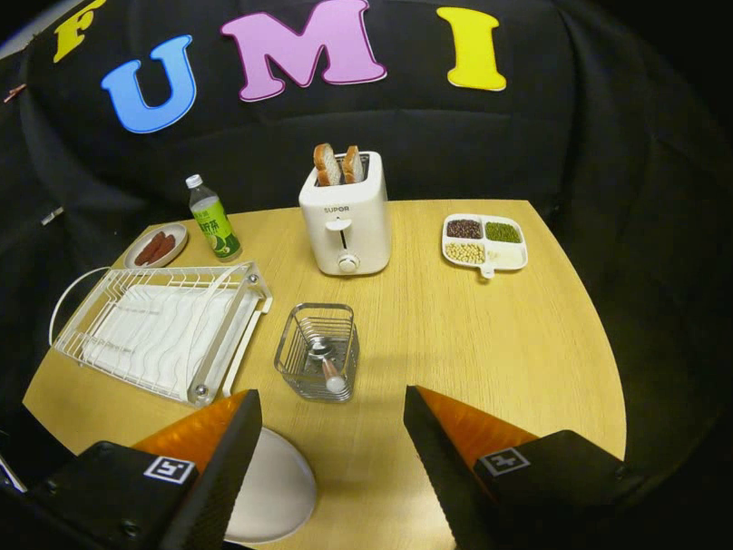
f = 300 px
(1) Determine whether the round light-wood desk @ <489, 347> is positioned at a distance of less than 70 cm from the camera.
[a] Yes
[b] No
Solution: [a]
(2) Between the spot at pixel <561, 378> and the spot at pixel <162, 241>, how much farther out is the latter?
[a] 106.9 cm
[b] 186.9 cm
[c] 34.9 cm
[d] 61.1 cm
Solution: [c]
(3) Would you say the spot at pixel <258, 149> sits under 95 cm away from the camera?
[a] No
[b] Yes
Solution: [b]
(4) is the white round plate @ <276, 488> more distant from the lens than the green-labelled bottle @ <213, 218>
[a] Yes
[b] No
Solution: [b]
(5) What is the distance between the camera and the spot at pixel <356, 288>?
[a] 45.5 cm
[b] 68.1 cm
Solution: [a]
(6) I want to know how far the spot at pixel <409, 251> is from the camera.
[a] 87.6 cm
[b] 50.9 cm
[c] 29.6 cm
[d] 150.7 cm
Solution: [b]
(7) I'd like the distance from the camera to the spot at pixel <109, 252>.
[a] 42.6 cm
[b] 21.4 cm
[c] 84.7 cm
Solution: [c]
